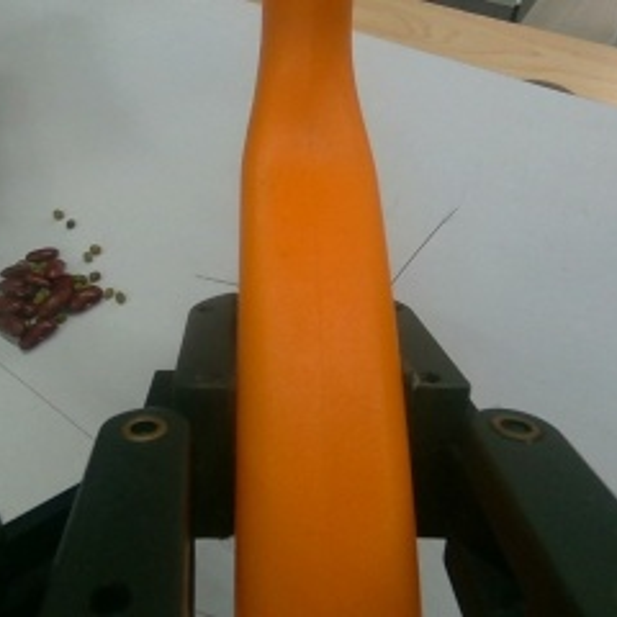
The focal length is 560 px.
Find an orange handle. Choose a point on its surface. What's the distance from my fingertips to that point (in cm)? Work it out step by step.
Where the fingertips would meet: pixel (290, 340), depth ≈ 11.2 cm
Orange handle: pixel (325, 494), depth ≈ 6.9 cm
Forward = object depth - fingertip depth = 6.9 - 11.2 = -4.3 cm
Right of the fingertips ≈ 0.1 cm
Down from the fingertips ≈ 1.7 cm
Straight-line distance = √(forward² + right² + down²) = √((-4.3)² + 0.1² + 1.7²) = 4.6 cm
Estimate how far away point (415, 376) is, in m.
0.079
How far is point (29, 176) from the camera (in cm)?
29.7
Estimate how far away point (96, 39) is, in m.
0.376
